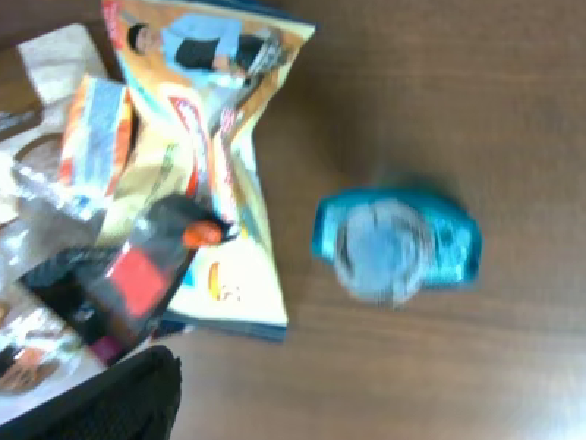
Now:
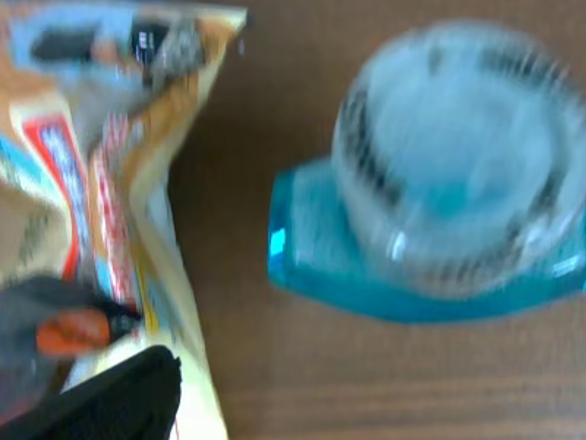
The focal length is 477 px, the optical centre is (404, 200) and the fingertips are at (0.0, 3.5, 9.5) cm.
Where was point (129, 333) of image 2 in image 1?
[231, 239]
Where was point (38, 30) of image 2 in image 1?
[180, 41]
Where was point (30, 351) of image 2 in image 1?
[178, 242]
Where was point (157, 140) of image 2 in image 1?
[249, 116]
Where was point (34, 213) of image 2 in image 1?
[170, 146]
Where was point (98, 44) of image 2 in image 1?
[218, 59]
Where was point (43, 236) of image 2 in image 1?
[175, 163]
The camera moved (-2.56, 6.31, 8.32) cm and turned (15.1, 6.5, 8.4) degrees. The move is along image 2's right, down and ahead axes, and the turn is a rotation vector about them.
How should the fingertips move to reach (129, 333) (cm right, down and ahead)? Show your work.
In image 1: (231, 239)
Lens distortion: small
With the camera's turn undone = (231, 239) rotated by (-15.1, -6.5, -8.4) degrees = (171, 410)
Parallax in y = 410 - 333 = 77 px
Pixels from centre = 410 - 200 = 210 px
Depth = (focal length * move down - pixels from centre * move ahead) / parallax = (477 * 6.31 - 210 * 8.32) / 77 = (3009.87 - 1747.2) / 77 = 1262.67 / 77 = 16.4 cm
Right of the camera = (x - centre x) * depth / focal length = (129 - 404) * 16.4 / 477 = -9.5 cm
Down from the camera = (y - centre y) * depth / focal length = (333 - 200) * 16.4 / 477 = 4.6 cm
From the fingertips = (right, down, depth) - fingertips = (-9.5, 4.6, 16.4) - (0.0, 3.5, 9.5) = (-9.5, 1.1, 6.9) cm
If I closed now, would that point be between the fingertips? no
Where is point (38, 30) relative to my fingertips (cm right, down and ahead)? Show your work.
In image 1: (180, 41)
Lens distortion: small
With the camera's turn undone = (180, 41) rotated by (-15.1, -6.5, -8.4) degrees = (109, 205)
Parallax in y = 205 - 30 = 175 px
Pixels from centre = 205 - 200 = 5 px
Depth = (focal length * move down - pixels from centre * move ahead) / parallax = (477 * 6.31 - 5 * 8.32) / 175 = (3009.87 - 41.6) / 175 = 2968.27 / 175 = 17.0 cm
Right of the camera ~ -13.2 cm
Down from the camera ~ -6.1 cm
From the fingertips = (right, down, depth) - fingertips = (-13.2, -6.1, 17.0) - (0.0, 3.5, 9.5) = (-13.2, -9.6, 7.5) cm
If I closed now, would that point be between the fingertips? no
